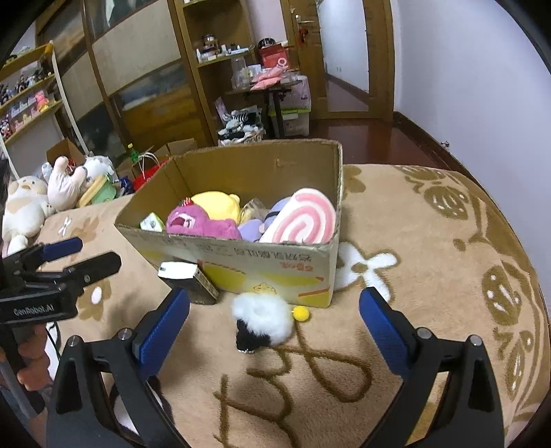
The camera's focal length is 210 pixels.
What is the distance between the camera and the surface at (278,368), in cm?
17.1 cm
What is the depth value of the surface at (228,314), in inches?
8.7 in
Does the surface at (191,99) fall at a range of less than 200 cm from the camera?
Yes
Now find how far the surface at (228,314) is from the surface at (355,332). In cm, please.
13.7 cm
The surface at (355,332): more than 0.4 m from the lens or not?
No
